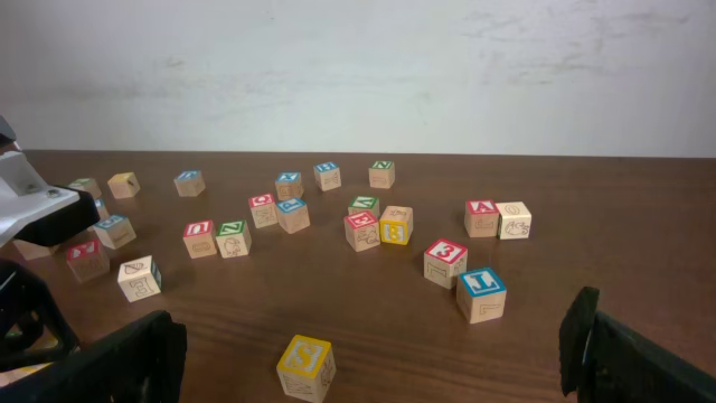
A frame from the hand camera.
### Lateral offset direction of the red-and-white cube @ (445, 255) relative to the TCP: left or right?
Right

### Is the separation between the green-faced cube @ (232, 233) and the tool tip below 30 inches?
Yep

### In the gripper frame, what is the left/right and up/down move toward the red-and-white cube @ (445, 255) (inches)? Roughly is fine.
Right: 3 inches, then down: 5 inches

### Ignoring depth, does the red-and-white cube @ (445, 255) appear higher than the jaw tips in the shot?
Yep

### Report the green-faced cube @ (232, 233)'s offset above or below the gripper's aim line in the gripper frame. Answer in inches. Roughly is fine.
Down: 5 inches

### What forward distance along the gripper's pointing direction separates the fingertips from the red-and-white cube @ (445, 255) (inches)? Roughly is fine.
8 inches

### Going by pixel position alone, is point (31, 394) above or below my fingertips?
Below

